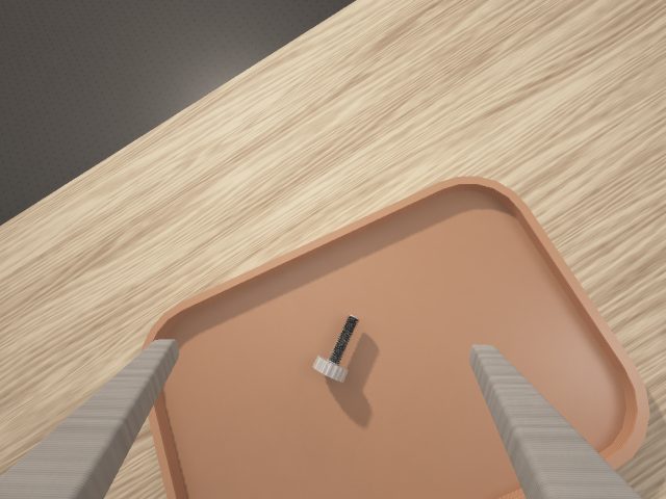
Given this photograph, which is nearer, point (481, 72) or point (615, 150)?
point (615, 150)

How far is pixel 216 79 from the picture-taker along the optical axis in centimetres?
113.5

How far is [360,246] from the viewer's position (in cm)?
24.1

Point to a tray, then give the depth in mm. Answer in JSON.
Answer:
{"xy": [395, 360], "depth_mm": 218}

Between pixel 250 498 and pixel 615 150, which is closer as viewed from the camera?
pixel 250 498

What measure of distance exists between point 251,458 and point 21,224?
25.1 centimetres

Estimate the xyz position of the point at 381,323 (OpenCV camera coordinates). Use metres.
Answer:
(0.029, 0.044, 0.226)

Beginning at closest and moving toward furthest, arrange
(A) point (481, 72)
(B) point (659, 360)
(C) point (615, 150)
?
(B) point (659, 360) < (C) point (615, 150) < (A) point (481, 72)

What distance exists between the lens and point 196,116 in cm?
29.6

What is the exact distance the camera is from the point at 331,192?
0.258 metres

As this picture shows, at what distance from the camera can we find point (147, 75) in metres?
1.185

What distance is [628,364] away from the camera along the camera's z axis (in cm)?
19.1

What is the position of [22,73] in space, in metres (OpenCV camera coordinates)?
(-1.042, -0.592, 1.280)

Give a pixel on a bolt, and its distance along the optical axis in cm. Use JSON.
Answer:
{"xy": [332, 363], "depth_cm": 21.0}

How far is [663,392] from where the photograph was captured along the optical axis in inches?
7.70

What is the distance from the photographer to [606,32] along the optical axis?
25.9 cm

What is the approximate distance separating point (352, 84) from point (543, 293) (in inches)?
7.53

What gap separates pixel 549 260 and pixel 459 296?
0.175 feet

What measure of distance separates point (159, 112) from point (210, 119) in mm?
990
